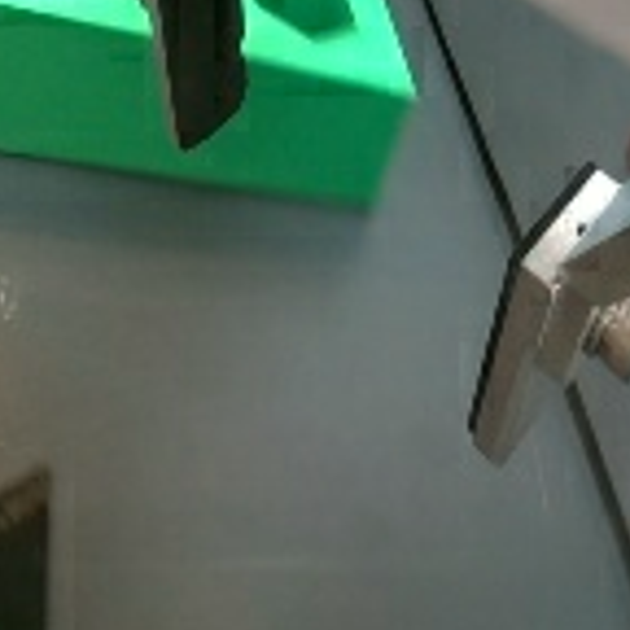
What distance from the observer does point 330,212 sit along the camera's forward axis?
0.318m

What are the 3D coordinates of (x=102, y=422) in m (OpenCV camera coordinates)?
(-0.070, 0.027, 0.223)

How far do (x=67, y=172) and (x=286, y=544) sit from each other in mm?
147

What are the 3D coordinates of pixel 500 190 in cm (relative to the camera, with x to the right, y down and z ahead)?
(9.8, -4.9, 36.7)

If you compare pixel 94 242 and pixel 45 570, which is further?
pixel 94 242

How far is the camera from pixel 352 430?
255mm

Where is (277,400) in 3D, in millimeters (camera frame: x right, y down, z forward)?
(-14, 24, 251)

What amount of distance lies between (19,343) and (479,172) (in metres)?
0.248

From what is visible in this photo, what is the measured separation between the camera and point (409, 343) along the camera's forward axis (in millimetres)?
289

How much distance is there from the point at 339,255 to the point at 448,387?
2.55 inches

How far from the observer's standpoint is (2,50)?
24.9 centimetres

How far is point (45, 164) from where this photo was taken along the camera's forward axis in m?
0.277

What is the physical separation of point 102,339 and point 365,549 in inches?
4.22

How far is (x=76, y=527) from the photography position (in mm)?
201

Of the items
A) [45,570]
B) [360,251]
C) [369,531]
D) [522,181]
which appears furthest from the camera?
[522,181]

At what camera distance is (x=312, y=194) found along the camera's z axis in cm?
31.6

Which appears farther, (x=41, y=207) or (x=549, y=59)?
(x=549, y=59)

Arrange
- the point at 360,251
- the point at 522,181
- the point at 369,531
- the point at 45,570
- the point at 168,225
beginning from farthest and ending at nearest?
the point at 522,181 → the point at 360,251 → the point at 168,225 → the point at 369,531 → the point at 45,570

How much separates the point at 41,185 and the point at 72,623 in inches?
5.45

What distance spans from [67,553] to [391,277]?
0.548 ft

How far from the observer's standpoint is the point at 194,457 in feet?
0.745

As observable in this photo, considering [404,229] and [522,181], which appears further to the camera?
[522,181]

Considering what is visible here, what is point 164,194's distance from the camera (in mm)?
289
